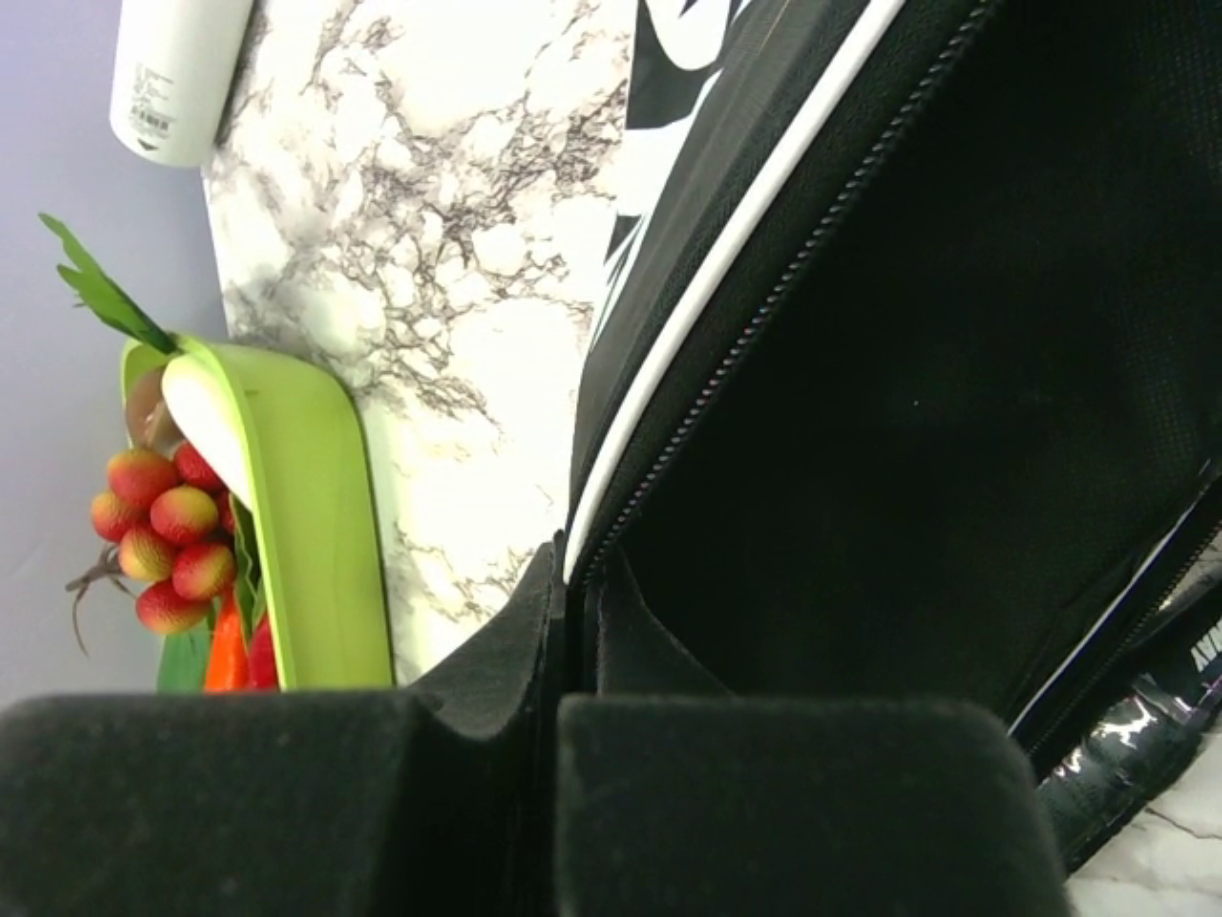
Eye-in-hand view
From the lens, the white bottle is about 47.5 centimetres away.
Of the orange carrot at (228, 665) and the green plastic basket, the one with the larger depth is the orange carrot.
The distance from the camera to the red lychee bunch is 46.8 centimetres.
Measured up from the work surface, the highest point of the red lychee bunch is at 12.3 centimetres.
